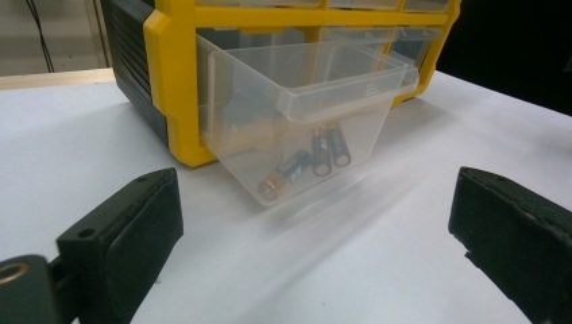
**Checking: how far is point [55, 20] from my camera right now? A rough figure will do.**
about 1.14 m

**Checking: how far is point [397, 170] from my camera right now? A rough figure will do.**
about 0.28 m

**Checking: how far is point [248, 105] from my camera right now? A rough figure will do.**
about 0.16 m

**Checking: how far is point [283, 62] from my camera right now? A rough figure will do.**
about 0.22 m

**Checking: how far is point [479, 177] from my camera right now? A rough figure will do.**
about 0.08 m

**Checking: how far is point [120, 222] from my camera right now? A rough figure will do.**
about 0.06 m

